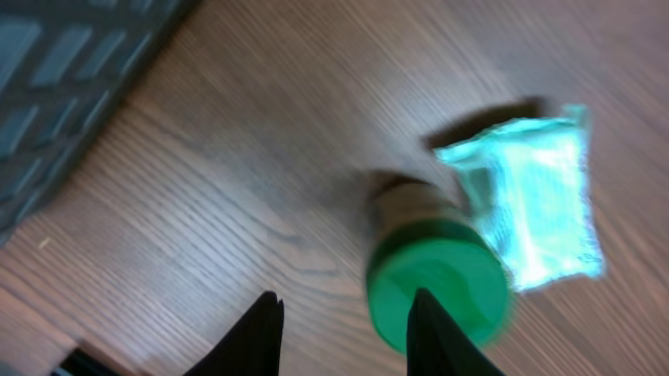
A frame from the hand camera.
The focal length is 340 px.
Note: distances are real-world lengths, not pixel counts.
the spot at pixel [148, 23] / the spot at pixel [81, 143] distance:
84 millimeters
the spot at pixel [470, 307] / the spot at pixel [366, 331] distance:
139 millimeters
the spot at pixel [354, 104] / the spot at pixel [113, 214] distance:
187 millimeters
